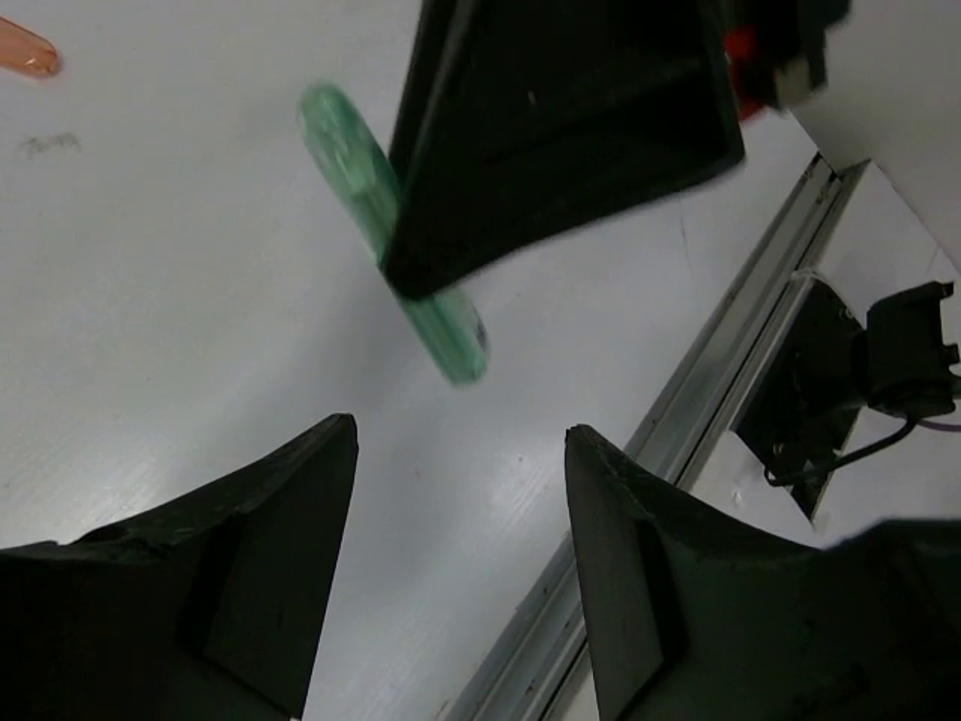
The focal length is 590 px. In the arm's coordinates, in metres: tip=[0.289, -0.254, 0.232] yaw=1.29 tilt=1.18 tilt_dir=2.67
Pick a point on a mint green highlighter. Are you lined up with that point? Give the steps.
Mint green highlighter: at (352, 161)
Spot straight below the gripper: (313, 481)
Error right in the picture: about -0.034 m, ignoring height (the point only appears right of the landing spot because of the viewpoint)
Error up in the picture: about 0.060 m
Picture right, in the arm's axes = (cos(yaw), sin(yaw)) = (cos(1.29), sin(1.29)) = (0.277, 0.961)
Picture up, in the arm's axes = (-sin(yaw), cos(yaw)) = (-0.961, 0.277)
Move = error right * picture right + error up * picture up = -0.034 * (0.277, 0.961) + 0.060 * (-0.961, 0.277) = (-0.067, -0.016) m
Target = tip + move = (0.289, -0.254) + (-0.067, -0.016) = (0.222, -0.270) m
Length of the move = sqrt((-0.067)^2 + (-0.016)^2) = 0.069 m
Lined up (within 0.02 m)? 0.069 >= 0.02, so no
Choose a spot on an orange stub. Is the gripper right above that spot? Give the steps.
Orange stub: at (27, 53)
Spot straight below the gripper: (313, 481)
Error right in the picture: about -0.170 m
Error up in the picture: about 0.217 m
Picture right, in the arm's axes = (cos(yaw), sin(yaw)) = (cos(1.29), sin(1.29)) = (0.277, 0.961)
Picture up, in the arm's axes = (-sin(yaw), cos(yaw)) = (-0.961, 0.277)
Move = error right * picture right + error up * picture up = -0.170 * (0.277, 0.961) + 0.217 * (-0.961, 0.277) = (-0.256, -0.103) m
Target = tip + move = (0.289, -0.254) + (-0.256, -0.103) = (0.033, -0.357) m
Length of the move = sqrt((-0.256)^2 + (-0.103)^2) = 0.276 m
Lined up (within 0.02 m)? 0.276 >= 0.02, so no
